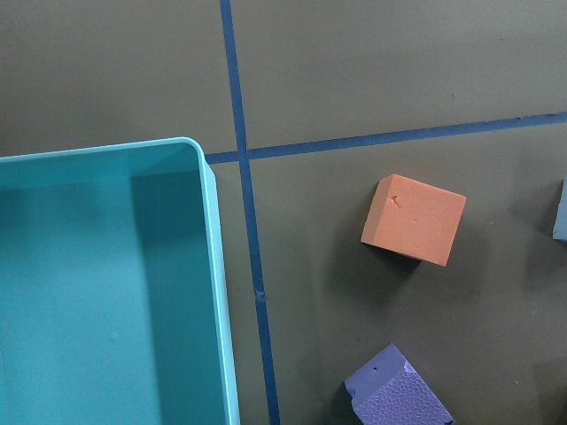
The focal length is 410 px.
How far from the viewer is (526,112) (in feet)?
1.295

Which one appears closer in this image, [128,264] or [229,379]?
[229,379]

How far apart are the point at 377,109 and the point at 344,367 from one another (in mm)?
249

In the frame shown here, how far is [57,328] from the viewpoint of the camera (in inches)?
15.35

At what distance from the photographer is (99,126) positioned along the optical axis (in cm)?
39.4

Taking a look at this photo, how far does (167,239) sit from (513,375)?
1.163 ft

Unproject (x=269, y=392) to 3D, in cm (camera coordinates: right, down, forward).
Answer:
(-1.4, 16.9, 39.2)

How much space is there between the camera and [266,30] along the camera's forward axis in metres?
0.395

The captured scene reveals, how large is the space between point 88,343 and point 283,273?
19.7 centimetres

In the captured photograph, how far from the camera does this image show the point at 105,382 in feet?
1.278

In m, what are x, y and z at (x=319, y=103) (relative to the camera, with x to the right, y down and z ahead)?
(0.034, -0.107, 0.395)

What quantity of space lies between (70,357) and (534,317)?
0.444 metres

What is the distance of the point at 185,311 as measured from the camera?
0.391m

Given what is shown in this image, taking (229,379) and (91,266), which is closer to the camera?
(229,379)

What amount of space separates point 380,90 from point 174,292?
27.5 cm

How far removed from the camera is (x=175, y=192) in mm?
392

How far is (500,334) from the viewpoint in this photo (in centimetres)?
39.3

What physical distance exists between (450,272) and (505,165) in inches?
4.55

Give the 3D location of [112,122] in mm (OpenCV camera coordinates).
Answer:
(-164, -88, 394)

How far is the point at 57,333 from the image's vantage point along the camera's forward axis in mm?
390

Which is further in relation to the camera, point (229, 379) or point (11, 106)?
point (11, 106)
